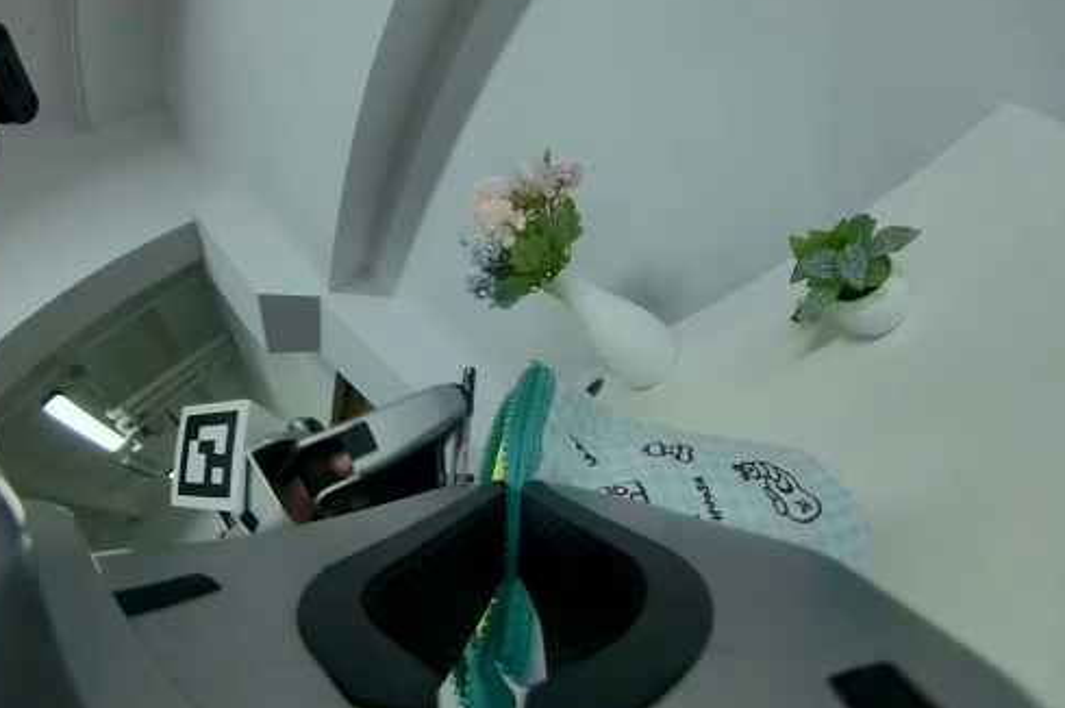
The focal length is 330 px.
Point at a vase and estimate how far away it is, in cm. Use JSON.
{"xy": [635, 346], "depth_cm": 41.3}
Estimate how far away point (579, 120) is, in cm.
53.0
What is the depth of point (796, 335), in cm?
25.3
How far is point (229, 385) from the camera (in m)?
3.040
